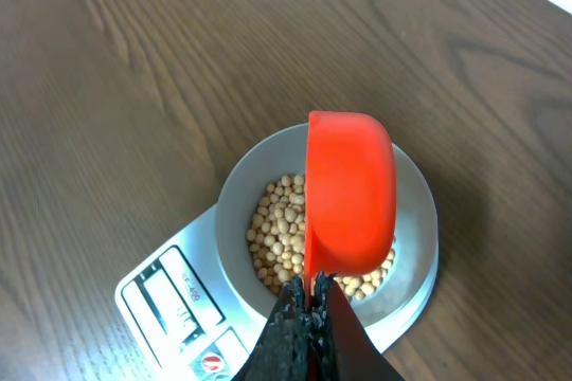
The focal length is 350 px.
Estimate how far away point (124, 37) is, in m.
0.362
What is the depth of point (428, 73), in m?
0.311
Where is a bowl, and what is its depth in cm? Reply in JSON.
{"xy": [276, 158], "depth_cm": 21.8}
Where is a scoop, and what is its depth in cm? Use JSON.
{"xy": [350, 149], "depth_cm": 10.4}
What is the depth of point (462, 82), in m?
0.304
